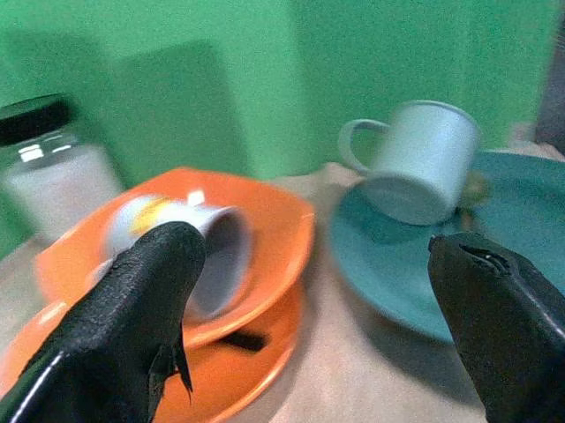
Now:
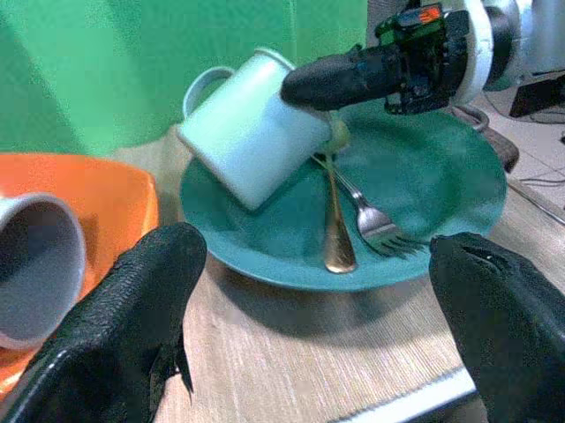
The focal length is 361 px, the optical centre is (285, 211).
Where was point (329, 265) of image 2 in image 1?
hidden
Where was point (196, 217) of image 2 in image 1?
[338, 247]
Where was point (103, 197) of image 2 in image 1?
[266, 216]
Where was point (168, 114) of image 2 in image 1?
[325, 152]
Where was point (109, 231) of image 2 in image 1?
[266, 244]
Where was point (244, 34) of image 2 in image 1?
[406, 89]
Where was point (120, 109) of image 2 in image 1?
[288, 144]
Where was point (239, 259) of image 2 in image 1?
[371, 292]
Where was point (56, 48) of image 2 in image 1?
[252, 94]
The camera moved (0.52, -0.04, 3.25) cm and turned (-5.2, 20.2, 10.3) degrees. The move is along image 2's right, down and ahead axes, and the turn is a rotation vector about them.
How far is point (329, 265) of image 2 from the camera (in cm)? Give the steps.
Same point in image 1: hidden, so can't triangulate
Estimated depth ~ 21.2 cm
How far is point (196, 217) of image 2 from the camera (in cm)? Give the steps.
Same point in image 1: (338, 247)
Lens distortion: small
With the camera's turn undone = (338, 247) rotated by (5.2, -20.2, -10.3) degrees = (213, 216)
Parallax in x = 213 - 196 = 17 px
Pixels from centre = 213 - 285 = -72 px
Depth = (focal length * move right - pixels from centre * move ahead) / parallax = (361 * 0.52 - (-72) * 3.25) / 17 = (187.72 - (-234)) / 17 = 421.72 / 17 = 24.8 cm
